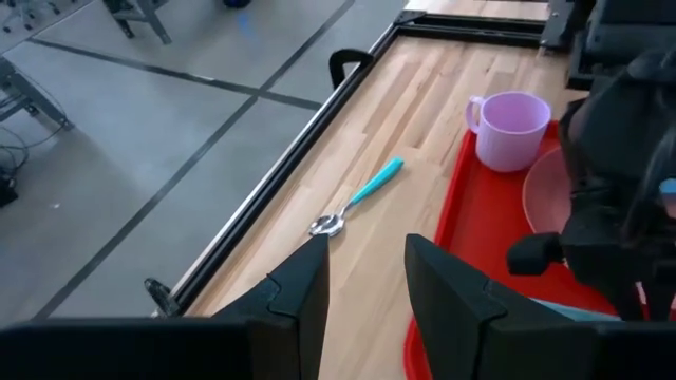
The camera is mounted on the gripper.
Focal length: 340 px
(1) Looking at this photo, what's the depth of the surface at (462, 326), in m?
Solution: 0.070
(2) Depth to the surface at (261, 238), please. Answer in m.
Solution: 0.521
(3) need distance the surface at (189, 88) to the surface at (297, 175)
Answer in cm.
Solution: 227.3
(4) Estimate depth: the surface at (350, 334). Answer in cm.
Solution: 41.0
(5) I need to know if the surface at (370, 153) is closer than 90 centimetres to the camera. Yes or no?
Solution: yes
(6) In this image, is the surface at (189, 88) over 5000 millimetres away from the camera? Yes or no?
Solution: no
